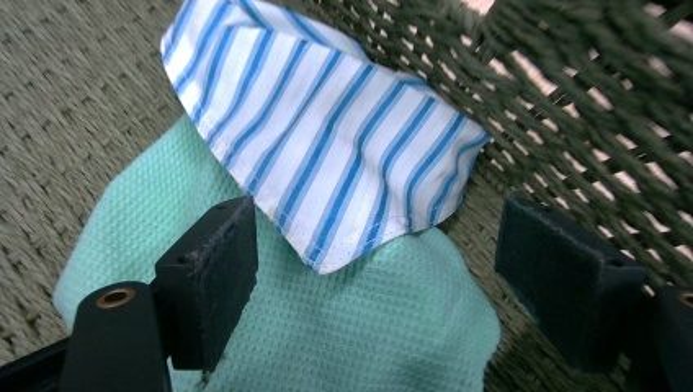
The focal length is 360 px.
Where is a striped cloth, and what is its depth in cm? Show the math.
Location: (335, 138)
Opposite edges: (175, 22), (430, 224)
Size in the image = √((430 - 175)² + (224 - 22)²) = 325 px
Physical size ≈ 13.1 cm
Depth = focal length · physical size / size in the image = 360 · 13.1 / 325 = 14.5 cm
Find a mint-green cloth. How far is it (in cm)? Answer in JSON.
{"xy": [383, 325], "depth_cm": 12.2}
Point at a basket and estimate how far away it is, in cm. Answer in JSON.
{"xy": [566, 72], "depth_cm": 9.8}
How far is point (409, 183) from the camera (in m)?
0.138
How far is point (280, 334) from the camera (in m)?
0.127
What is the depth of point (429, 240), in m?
0.135
